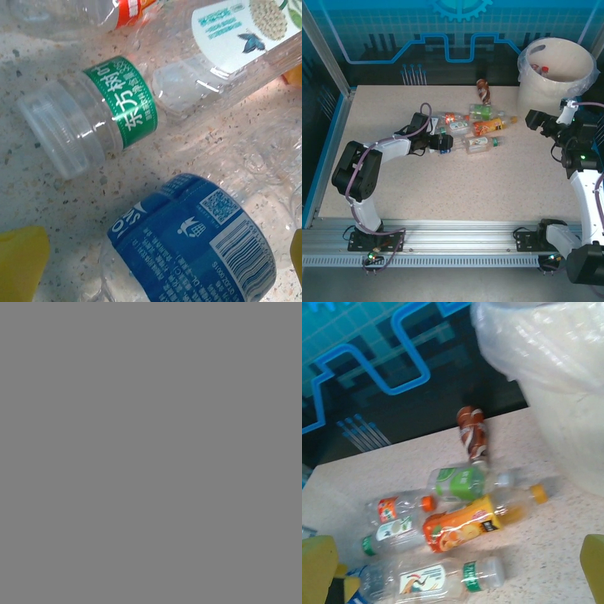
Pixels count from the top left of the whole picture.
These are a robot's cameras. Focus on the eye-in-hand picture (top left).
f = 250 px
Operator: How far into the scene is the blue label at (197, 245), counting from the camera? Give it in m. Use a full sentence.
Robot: Relative to the camera, the blue label at (197, 245) sits at a depth of 0.081 metres.
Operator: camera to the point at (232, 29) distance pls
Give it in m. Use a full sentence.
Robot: In this image, the depth of the point at (232, 29) is roughly 0.106 metres.
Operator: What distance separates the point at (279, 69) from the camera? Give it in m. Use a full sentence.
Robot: Seen from the camera, the point at (279, 69) lies at a depth of 0.119 metres.
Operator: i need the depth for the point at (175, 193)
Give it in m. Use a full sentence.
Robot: The range from the camera to the point at (175, 193) is 0.099 metres.
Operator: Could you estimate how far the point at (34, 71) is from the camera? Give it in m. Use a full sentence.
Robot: Measured from the camera, the point at (34, 71) is 0.137 metres away.
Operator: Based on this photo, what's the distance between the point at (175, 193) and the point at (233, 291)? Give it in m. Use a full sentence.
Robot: The straight-line distance between the point at (175, 193) and the point at (233, 291) is 0.039 metres.
